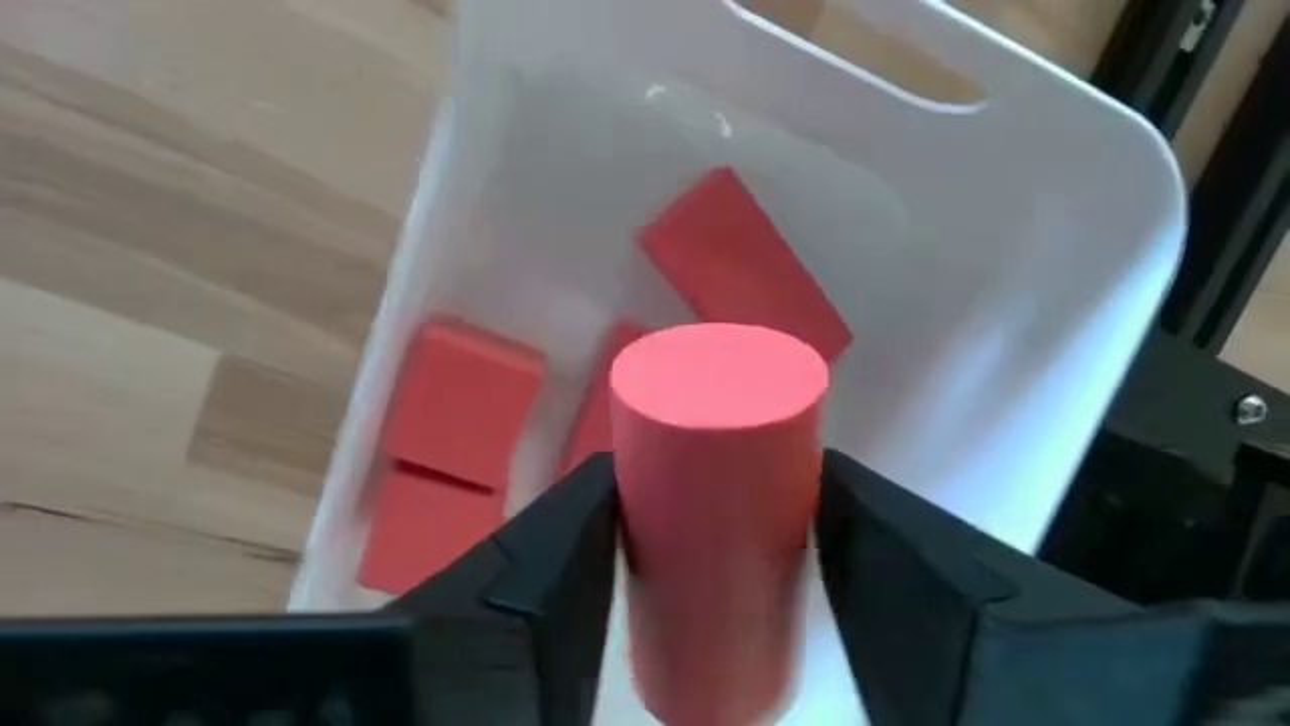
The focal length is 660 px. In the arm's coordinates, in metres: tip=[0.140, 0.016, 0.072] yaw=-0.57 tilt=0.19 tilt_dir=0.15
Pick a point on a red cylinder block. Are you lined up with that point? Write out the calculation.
Red cylinder block: pixel (718, 464)
Spot straight below the gripper: (722, 477)
Gap right in the picture ≈ -0.007 m
Gap up in the picture ≈ 0.015 m
Picture right, in the arm's axes = (cos(yaw), sin(yaw)) = (cos(-0.57), sin(-0.57)) = (0.842, -0.540)
Picture up, in the arm's axes = (-sin(yaw), cos(yaw)) = (0.540, 0.842)
Move = gap right × picture right + gap up × picture up = -0.007 × (0.842, -0.540) + 0.015 × (0.540, 0.842) = (0.002, 0.016) m
Goal = tip + move = (0.140, 0.016) + (0.002, 0.016) = (0.142, 0.032) m
Length of the move = √(0.002² + 0.016²) = 0.016 m
Lined up (within 0.02 m)? 0.016 < 0.02, so yes
